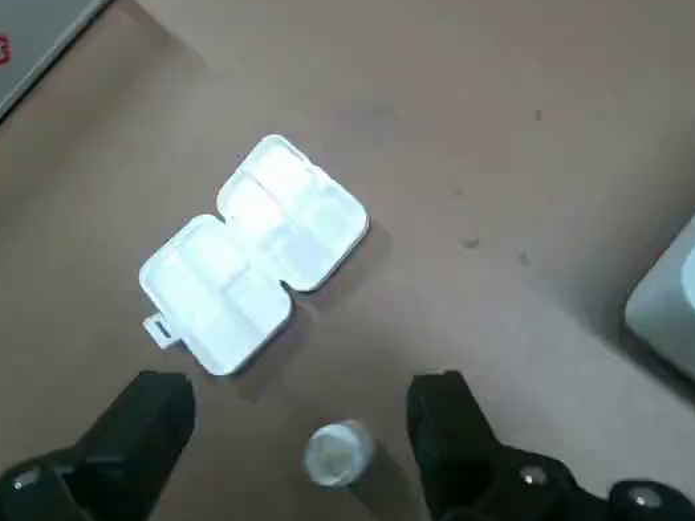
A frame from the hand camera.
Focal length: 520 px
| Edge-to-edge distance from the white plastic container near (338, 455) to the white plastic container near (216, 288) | 7.3 cm |
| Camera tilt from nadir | 19 degrees |
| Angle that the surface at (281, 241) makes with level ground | 5 degrees |
